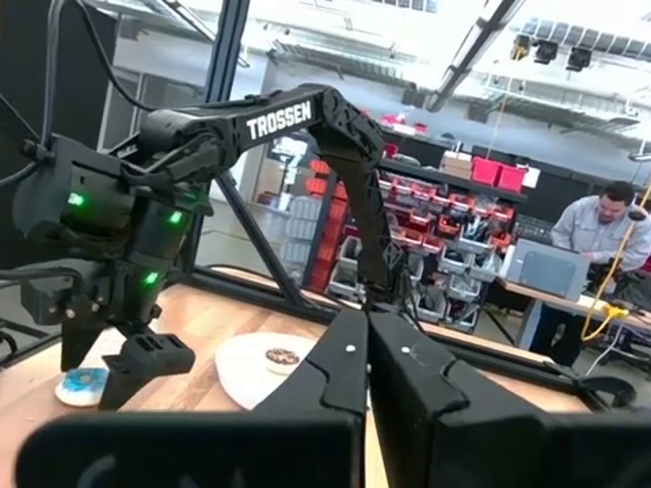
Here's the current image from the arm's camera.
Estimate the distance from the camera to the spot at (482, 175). roughly 2.17 m
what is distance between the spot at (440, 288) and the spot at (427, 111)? roughly 2.96 m
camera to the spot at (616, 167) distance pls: roughly 4.26 m
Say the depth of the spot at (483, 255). roughly 2.14 m
